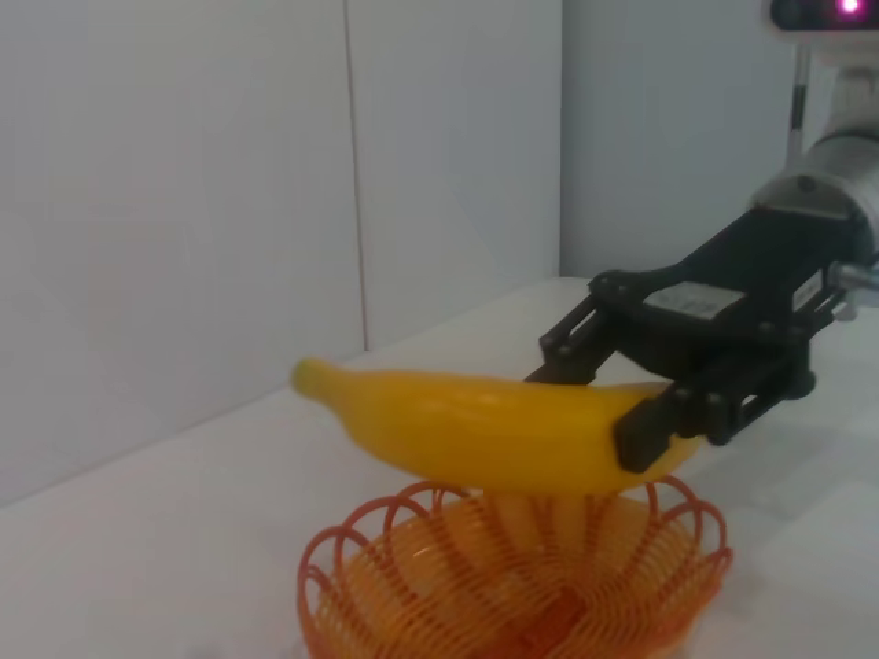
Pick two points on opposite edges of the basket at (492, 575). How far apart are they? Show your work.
True size ≈ 14.9 cm
Edge pixels: (300, 568), (727, 568)
Size in the image = 727 - 300 = 427 px
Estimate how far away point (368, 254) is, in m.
0.666
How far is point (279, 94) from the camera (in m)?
0.559
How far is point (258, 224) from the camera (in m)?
0.562
